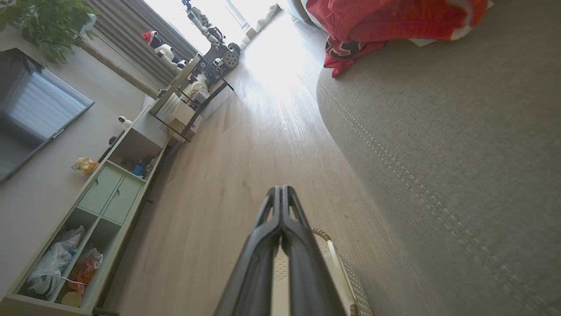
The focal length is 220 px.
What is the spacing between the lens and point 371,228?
526 millimetres

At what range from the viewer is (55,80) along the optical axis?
210.8cm

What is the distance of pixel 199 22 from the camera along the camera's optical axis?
2.833m

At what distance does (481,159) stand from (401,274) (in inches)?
15.30

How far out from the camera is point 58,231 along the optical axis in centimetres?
129.8

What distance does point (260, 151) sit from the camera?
1.135 m

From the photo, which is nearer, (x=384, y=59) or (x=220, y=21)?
(x=384, y=59)

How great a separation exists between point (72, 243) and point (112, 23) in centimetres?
322.3

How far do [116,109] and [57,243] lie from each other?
172.0cm

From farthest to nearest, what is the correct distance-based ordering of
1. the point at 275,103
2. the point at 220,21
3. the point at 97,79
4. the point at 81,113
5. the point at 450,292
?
1. the point at 220,21
2. the point at 97,79
3. the point at 81,113
4. the point at 275,103
5. the point at 450,292

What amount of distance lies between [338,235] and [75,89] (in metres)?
2.956

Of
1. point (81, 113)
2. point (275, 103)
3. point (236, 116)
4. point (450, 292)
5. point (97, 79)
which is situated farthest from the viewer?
point (97, 79)

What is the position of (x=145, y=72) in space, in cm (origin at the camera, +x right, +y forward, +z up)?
(-211.8, 340.2, 135.4)

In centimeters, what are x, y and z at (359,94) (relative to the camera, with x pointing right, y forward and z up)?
(10.0, 27.1, 7.9)

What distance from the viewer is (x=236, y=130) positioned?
1560mm

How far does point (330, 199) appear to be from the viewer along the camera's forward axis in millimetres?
659

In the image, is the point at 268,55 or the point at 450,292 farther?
the point at 268,55

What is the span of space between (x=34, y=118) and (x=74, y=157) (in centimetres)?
44.5

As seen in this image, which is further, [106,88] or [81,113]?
[106,88]

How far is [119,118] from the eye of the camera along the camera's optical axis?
2302 mm

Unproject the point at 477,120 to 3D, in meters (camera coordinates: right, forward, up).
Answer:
(0.144, 0.154, 0.027)

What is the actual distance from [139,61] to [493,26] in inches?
163.73

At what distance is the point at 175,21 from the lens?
323.6cm
